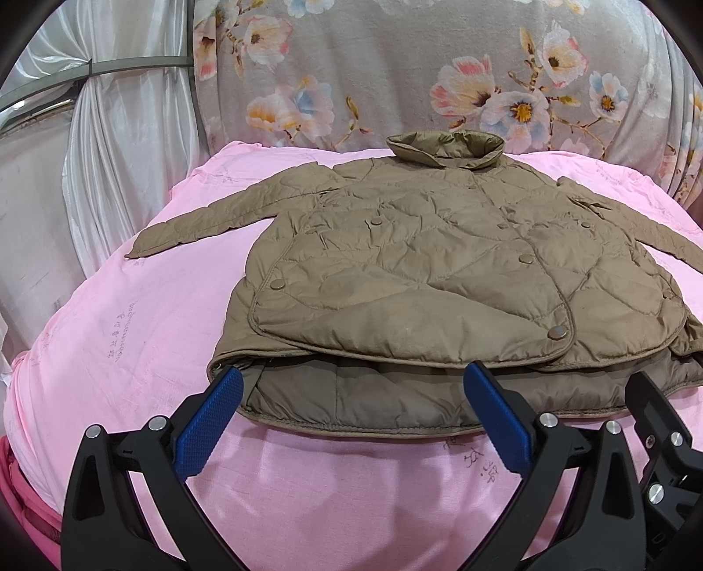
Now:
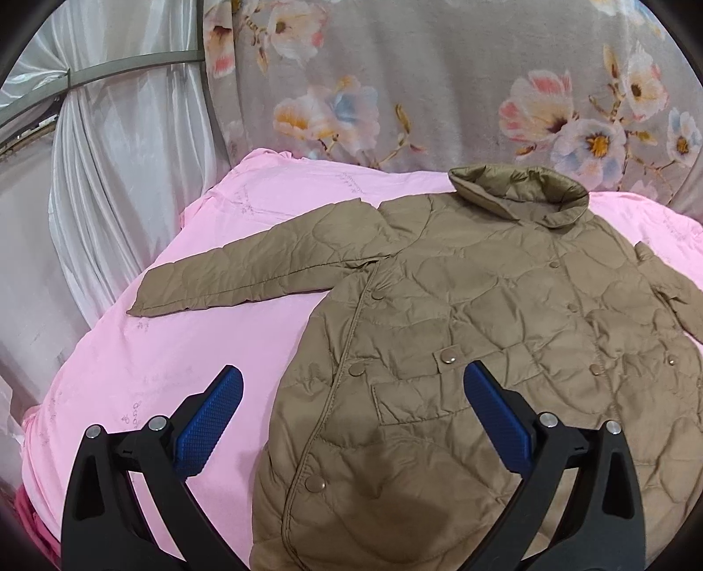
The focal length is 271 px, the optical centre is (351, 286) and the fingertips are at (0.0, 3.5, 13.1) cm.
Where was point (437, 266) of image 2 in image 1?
[374, 190]
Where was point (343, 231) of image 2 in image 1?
[303, 178]
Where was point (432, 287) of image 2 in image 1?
[367, 196]
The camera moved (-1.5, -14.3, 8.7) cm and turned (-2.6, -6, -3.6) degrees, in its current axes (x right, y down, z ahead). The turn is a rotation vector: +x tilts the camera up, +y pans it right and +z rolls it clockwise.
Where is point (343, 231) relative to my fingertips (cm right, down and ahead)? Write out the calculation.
Same point in image 1: (303, 178)
Lens distortion: too large to triangulate
Estimated depth ~ 36.6 cm
Right of the camera = (x - centre x) * depth / focal length = (343 - 351) * 36.6 / 271 = -1.1 cm
Down from the camera = (y - centre y) * depth / focal length = (231 - 286) * 36.6 / 271 = -7.4 cm
Offset = (right, down, depth) - fingertips = (-1.1, -7.4, 36.6) - (0.0, 3.5, 13.1) = (-1.1, -10.9, 23.5) cm
Would the fingertips close on that exact spot? no
